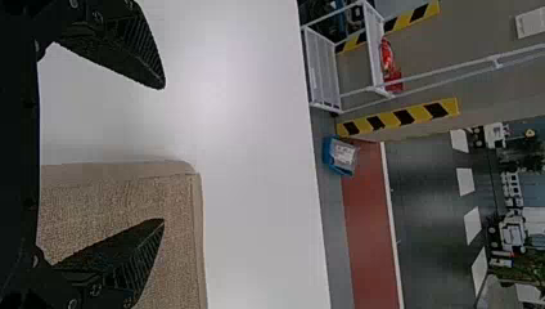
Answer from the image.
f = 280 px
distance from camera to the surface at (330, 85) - 2.00 metres.
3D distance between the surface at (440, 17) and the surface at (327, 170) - 1.18 metres.
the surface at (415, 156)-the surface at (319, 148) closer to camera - The surface at (319, 148).
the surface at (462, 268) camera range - 4.58 metres.
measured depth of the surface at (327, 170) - 1.97 metres.
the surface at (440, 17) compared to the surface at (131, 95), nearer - The surface at (131, 95).
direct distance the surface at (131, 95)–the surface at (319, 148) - 1.73 metres.
